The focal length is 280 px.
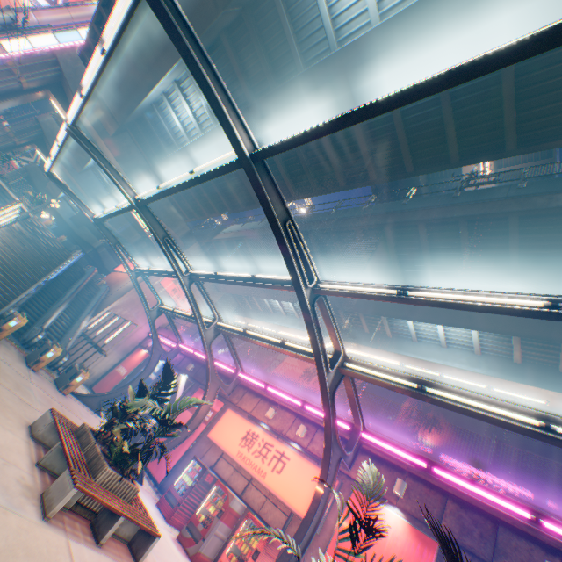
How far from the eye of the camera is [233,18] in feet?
41.2

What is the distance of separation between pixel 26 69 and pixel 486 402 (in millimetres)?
31646

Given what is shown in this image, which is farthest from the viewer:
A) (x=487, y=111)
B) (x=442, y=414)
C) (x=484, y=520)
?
(x=442, y=414)

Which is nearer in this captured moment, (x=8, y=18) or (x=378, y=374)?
(x=378, y=374)

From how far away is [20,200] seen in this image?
13914 millimetres

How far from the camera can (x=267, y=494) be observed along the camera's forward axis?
10.5 m

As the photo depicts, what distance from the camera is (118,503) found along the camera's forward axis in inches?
240

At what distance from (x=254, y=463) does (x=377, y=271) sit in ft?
40.2

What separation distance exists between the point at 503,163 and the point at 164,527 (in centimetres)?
3115

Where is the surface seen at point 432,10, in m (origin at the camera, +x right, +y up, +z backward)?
(4.30, 7.66, -7.97)

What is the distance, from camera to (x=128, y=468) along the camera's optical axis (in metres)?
7.05

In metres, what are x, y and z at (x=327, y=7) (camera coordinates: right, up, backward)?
(1.73, 10.27, -10.55)

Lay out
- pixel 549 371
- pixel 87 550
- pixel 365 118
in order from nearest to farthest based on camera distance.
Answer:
pixel 365 118 < pixel 87 550 < pixel 549 371

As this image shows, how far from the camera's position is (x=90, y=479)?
5.95m

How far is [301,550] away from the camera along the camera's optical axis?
792 centimetres

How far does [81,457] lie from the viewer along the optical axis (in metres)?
6.57

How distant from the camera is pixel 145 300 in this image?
18.2 meters

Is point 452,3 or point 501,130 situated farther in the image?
point 501,130

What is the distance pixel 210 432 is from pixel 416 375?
45.0 ft

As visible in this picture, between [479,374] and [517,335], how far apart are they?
395 cm

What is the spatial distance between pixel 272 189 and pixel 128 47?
19939mm

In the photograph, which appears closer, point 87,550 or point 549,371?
point 87,550

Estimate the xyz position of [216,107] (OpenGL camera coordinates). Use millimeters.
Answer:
(-1235, 3320, -5379)
